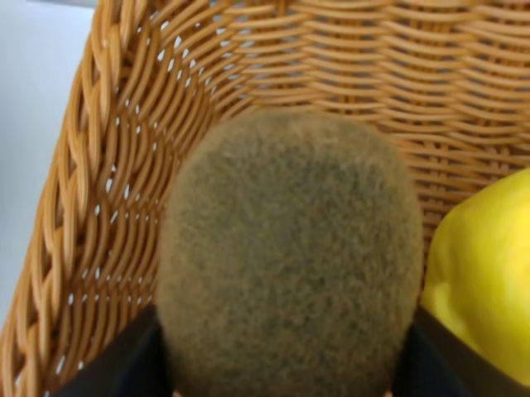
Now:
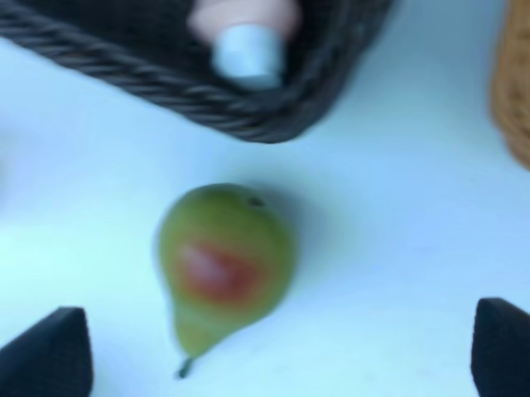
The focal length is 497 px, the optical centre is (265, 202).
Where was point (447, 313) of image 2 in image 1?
out of view
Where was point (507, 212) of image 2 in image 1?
out of view
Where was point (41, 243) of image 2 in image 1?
out of view
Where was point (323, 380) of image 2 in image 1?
out of view
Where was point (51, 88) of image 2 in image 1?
out of view
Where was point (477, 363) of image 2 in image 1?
on the gripper
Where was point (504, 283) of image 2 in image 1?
out of view
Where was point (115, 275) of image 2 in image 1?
out of view
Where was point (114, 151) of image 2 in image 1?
out of view
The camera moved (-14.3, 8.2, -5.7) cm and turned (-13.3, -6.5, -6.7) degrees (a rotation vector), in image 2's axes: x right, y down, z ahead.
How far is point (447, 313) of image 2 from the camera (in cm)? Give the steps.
In image 1: out of view, so can't triangulate
Depth by eye ≈ 26.4 cm
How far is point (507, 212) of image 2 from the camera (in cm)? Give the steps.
In image 1: out of view, so can't triangulate
Depth by eye ≈ 25.9 cm
